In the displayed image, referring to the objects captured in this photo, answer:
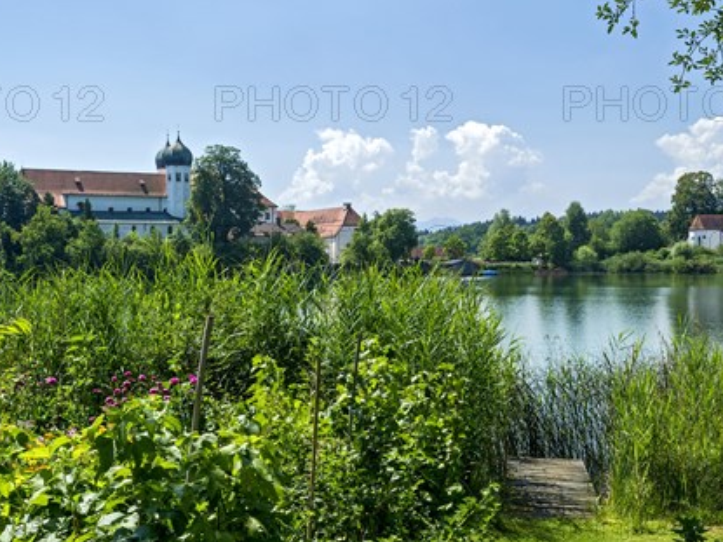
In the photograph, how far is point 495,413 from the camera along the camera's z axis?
23.5ft

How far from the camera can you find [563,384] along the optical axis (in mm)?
8598

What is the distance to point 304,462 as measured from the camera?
3.61 meters

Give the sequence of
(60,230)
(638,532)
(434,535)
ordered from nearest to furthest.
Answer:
(434,535) → (638,532) → (60,230)

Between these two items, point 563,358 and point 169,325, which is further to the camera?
point 563,358

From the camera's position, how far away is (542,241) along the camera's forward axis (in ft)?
256

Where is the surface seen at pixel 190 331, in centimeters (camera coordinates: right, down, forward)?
(-141, 51, 663)

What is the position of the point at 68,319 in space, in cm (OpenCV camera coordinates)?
(-243, 41, 668)

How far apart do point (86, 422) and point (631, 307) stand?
29733mm

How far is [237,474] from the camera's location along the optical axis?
155 centimetres

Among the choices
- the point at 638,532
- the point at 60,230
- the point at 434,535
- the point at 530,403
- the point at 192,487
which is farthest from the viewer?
the point at 60,230

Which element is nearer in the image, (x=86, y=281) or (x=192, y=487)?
(x=192, y=487)

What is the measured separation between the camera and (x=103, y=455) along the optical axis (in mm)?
1498

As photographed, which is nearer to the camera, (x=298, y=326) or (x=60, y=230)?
(x=298, y=326)

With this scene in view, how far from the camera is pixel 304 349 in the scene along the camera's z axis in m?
6.66

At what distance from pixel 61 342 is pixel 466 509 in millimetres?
4468

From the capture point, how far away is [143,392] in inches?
243

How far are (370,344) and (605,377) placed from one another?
16.7 ft

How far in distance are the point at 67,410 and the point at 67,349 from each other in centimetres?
49

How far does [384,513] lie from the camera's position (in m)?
3.55

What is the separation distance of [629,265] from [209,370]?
71.1 m

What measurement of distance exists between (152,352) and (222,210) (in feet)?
195

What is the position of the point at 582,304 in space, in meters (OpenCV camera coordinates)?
(9.56, 1.43, 34.08)
